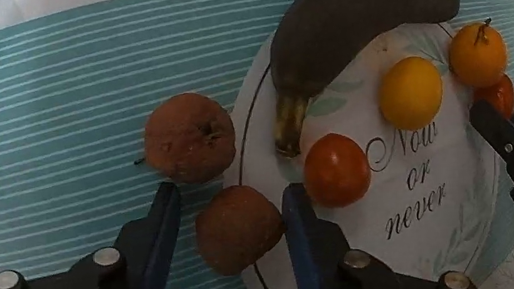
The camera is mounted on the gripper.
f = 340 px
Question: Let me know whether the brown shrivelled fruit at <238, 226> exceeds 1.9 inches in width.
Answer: no

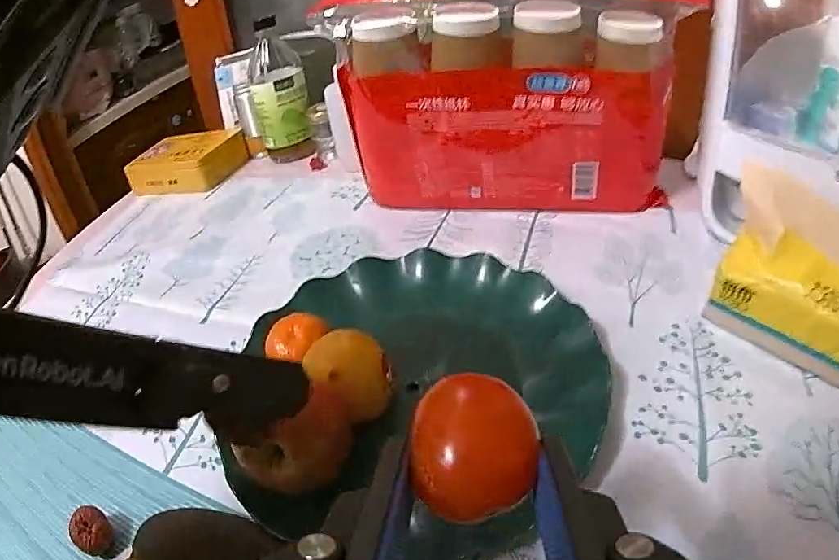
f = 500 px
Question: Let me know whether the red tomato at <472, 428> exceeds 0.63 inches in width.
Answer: yes

